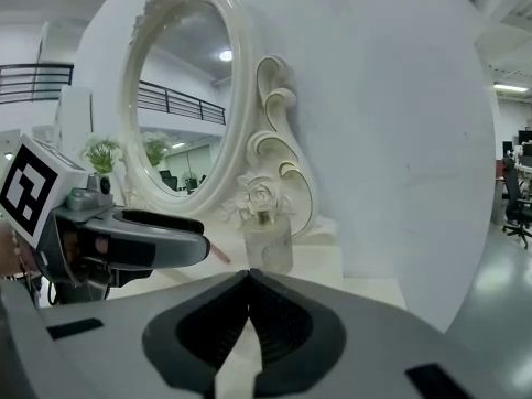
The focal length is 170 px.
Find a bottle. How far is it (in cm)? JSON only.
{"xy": [268, 229], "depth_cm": 20.5}
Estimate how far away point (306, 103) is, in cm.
27.0
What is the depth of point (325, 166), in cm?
27.8
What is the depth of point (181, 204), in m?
0.397
